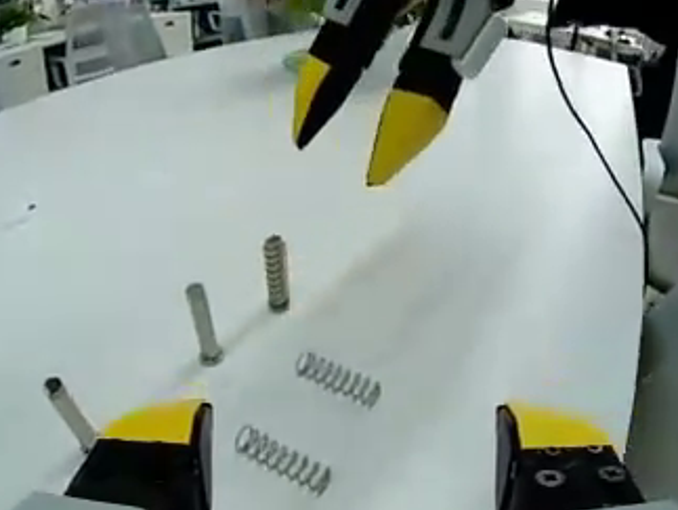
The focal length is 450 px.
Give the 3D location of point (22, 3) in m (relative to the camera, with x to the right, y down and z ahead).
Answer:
(-2.470, -1.800, 2.328)

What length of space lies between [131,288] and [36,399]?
0.12 m

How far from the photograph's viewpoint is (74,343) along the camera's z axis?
0.903 feet

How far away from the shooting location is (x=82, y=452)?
20.8cm

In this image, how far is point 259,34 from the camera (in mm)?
1448

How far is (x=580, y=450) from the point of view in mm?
81

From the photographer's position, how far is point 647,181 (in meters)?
0.81

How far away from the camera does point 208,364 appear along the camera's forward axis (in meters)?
0.27

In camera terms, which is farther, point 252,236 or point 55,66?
point 55,66

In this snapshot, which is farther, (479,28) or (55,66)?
(55,66)

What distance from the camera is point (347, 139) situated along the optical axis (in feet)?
1.94

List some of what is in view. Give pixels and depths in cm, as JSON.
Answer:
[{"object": "loose springs", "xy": [284, 460], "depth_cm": 21.9}]

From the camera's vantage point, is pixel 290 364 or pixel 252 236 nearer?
pixel 290 364

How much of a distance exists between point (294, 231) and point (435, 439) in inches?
9.13

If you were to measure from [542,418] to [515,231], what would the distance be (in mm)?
333

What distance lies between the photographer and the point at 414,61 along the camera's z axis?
0.609ft

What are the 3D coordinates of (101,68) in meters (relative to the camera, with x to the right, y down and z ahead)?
(-1.599, -1.184, 2.457)

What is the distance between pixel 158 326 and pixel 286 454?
13.6 cm
